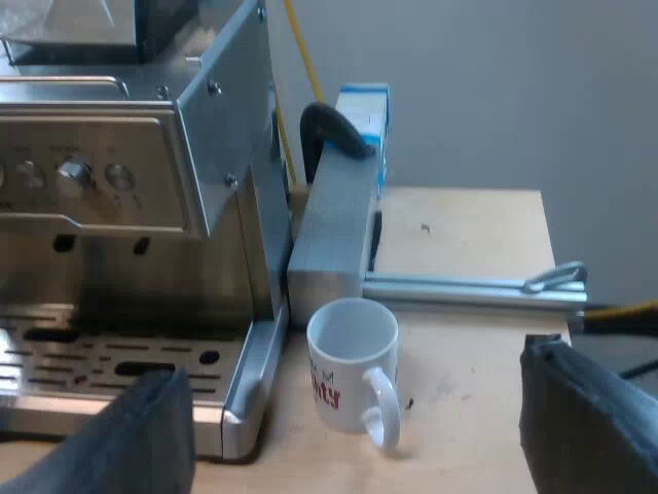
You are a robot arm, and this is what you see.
For the white mug seen at x=353, y=331, the width is 3in.
Looking through the camera, the white mug seen at x=353, y=331 is about 24in away.
At its longest, the white mug seen at x=353, y=331 measures roughly 5in.
